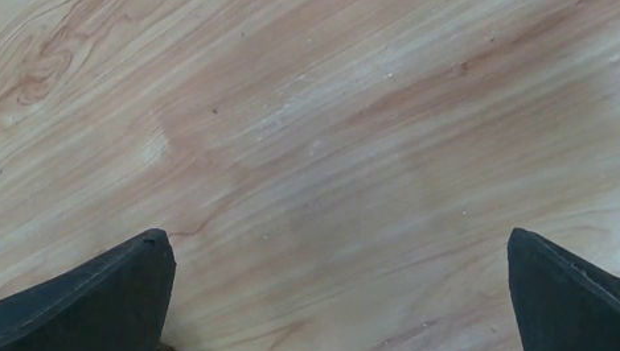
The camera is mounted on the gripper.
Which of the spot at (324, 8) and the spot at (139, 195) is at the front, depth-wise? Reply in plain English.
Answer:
From the camera's viewpoint, the closer of the spot at (324, 8) and the spot at (139, 195) is the spot at (324, 8).
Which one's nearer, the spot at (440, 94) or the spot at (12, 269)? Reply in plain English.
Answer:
Between the spot at (440, 94) and the spot at (12, 269), the one more in the foreground is the spot at (440, 94).
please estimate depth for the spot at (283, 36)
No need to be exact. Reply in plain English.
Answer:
From the viewpoint of this photo, the spot at (283, 36) is 10 inches away.
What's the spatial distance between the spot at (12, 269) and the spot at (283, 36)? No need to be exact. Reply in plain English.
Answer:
distance from the spot at (12, 269) to the spot at (283, 36) is roughly 8 inches
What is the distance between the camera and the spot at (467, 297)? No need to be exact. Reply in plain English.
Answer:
In camera coordinates, the spot at (467, 297) has a depth of 9 inches.
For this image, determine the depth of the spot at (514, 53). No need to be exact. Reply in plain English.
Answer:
The depth of the spot at (514, 53) is 8 inches.
